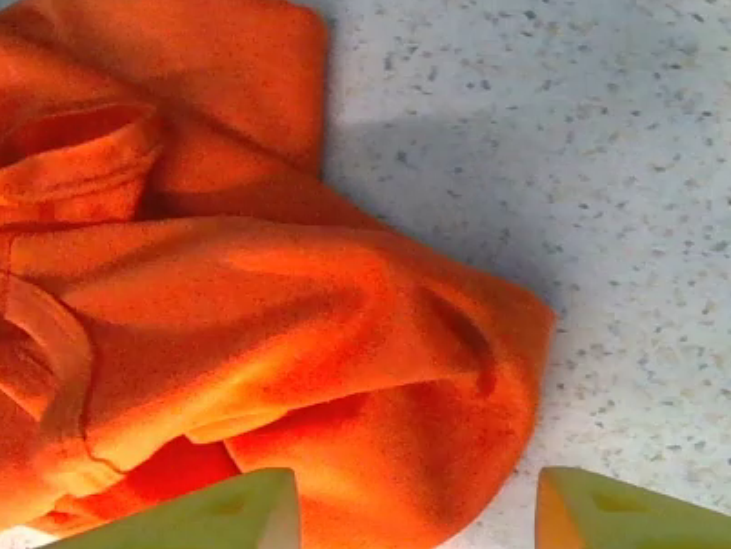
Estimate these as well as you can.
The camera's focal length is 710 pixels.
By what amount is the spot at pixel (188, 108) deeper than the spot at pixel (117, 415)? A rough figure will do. Close to 0.04m.
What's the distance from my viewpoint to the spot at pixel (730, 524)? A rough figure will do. 0.07m.
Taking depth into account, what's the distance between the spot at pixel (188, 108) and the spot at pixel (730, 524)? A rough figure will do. ~0.21m
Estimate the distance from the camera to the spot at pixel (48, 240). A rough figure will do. About 0.23m.
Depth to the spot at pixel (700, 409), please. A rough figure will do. 0.19m.
